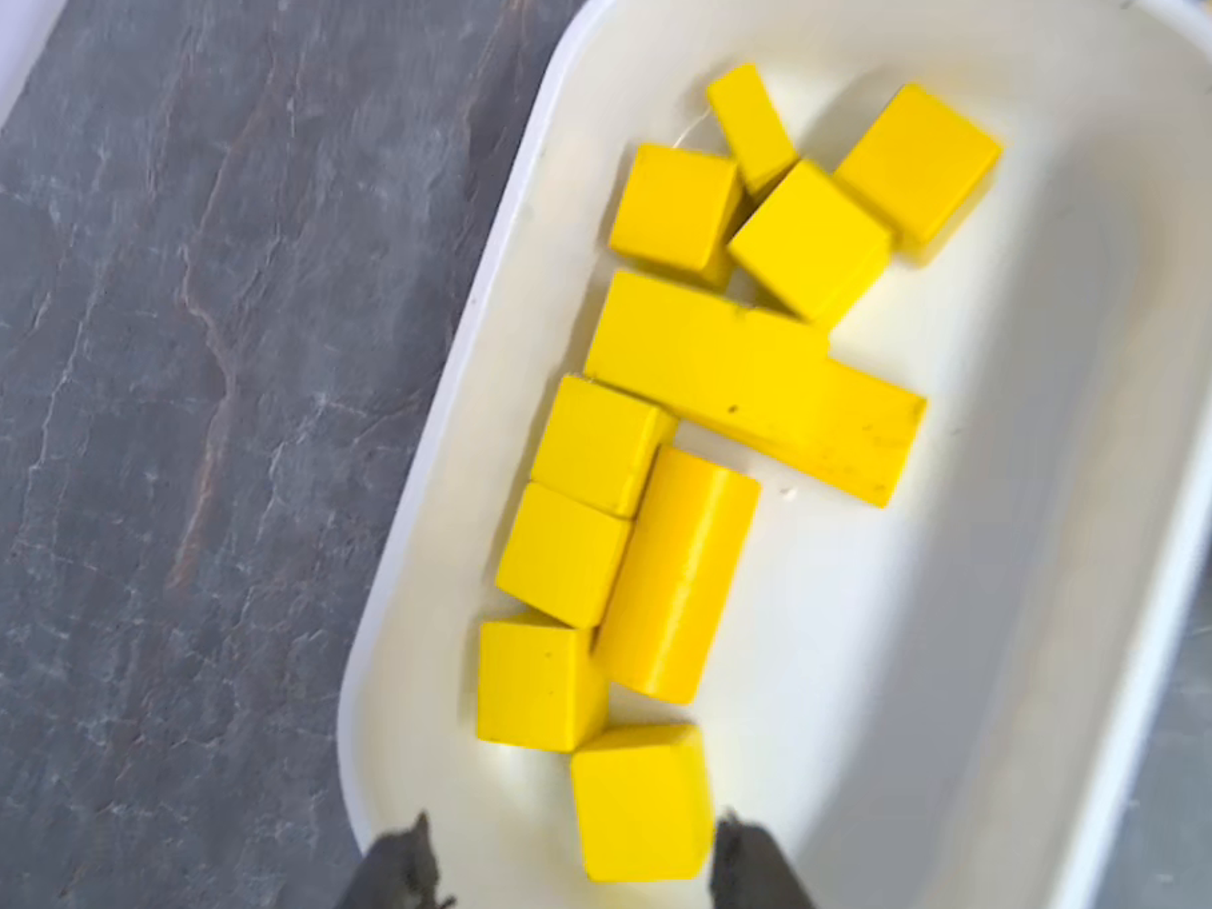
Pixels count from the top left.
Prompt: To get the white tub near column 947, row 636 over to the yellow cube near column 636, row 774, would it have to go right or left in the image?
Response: left

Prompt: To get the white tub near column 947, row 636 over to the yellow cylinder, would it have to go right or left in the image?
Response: left

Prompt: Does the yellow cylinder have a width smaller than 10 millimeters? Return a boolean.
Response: False

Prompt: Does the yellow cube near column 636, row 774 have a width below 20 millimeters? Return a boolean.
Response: False

